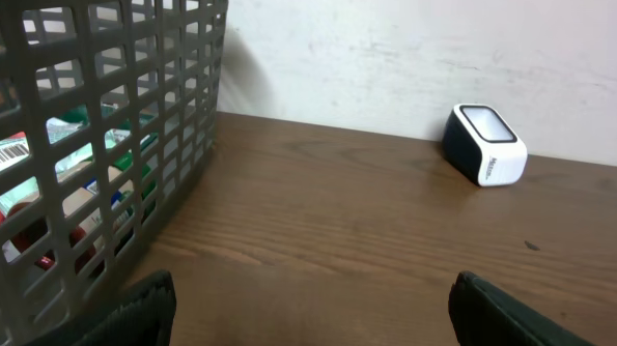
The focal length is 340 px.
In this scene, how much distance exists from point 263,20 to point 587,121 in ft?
1.93

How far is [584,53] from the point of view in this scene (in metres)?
0.53

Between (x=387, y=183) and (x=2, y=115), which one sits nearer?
(x=2, y=115)

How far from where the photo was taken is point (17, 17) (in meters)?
0.12

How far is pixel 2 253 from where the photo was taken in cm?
14.6

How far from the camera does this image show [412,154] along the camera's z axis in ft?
1.83

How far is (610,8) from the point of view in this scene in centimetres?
49.6

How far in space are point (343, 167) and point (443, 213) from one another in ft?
0.49

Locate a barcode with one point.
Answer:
[5,153]

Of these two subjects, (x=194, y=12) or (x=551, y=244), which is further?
(x=551, y=244)

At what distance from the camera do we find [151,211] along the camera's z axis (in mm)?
313

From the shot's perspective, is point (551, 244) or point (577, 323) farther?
point (551, 244)

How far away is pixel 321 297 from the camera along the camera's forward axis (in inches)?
11.63

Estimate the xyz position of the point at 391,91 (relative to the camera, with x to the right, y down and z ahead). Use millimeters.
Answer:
(142, -140, 577)

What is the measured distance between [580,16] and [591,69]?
0.10 meters

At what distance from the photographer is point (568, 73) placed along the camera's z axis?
0.55 metres

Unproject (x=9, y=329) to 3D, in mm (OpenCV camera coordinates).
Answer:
(-143, 75, 162)

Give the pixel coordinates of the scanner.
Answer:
(485, 145)

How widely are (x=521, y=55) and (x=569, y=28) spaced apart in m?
0.07
